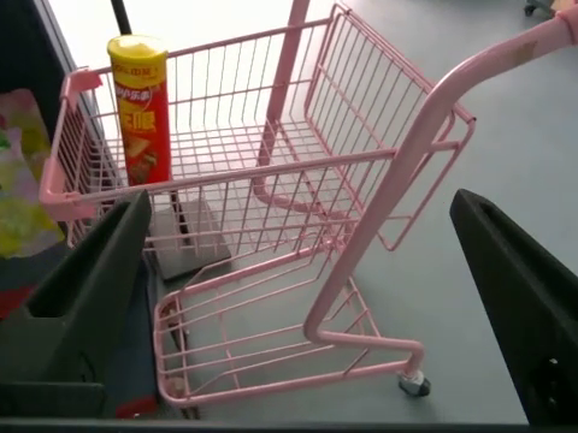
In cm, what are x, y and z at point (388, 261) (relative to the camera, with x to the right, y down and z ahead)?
(30.9, 14.3, 126.4)

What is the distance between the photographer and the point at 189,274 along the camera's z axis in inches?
46.49

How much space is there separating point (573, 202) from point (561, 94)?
0.814 metres

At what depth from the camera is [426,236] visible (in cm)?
133.3

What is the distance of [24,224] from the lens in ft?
1.882

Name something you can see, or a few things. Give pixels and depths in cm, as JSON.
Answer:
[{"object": "red can", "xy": [140, 111], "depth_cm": 47.7}]

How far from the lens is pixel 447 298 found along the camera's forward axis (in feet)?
3.891

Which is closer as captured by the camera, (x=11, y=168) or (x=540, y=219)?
(x=11, y=168)

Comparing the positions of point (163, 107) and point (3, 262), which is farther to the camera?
point (3, 262)

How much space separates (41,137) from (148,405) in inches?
23.63

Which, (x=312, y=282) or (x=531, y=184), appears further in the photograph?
(x=531, y=184)

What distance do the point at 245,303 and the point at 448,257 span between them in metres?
0.664

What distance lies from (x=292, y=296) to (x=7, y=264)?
2.379 feet

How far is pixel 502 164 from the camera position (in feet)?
5.407

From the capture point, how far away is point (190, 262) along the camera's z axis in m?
1.185

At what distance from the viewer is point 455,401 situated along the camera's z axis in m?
0.988

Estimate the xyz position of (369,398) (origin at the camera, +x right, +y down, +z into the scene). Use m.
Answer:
(0.192, 0.445, 0.974)

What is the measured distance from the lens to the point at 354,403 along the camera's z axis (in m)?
0.965
